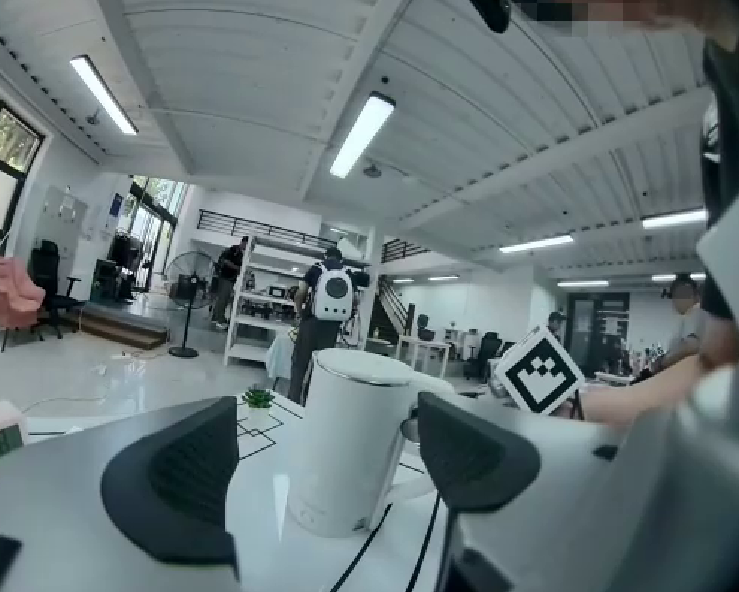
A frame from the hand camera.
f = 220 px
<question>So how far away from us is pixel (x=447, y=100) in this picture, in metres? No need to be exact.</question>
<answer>Approximately 1.51 m</answer>
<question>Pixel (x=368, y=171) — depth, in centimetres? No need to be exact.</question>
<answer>Approximately 217 cm</answer>
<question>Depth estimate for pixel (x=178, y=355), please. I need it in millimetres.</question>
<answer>Approximately 2227 mm</answer>
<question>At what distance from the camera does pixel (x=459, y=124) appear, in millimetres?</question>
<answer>Approximately 1754 mm</answer>
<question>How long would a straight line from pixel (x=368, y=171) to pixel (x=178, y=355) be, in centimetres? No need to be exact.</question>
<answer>Approximately 320 cm</answer>
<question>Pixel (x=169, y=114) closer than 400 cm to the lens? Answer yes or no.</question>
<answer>Yes</answer>
